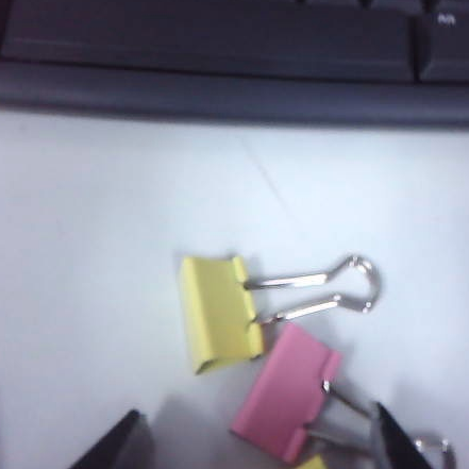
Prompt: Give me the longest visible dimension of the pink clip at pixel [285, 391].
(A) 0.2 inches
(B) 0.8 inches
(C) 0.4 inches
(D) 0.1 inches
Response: B

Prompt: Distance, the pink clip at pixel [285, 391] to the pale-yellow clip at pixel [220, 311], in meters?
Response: 0.020 meters

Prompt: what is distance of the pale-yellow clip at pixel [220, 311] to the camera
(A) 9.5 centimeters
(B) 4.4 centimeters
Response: A

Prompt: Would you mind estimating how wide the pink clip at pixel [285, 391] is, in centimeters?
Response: 1.3 centimeters

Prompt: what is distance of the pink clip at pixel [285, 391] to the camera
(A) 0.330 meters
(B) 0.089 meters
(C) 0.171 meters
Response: B

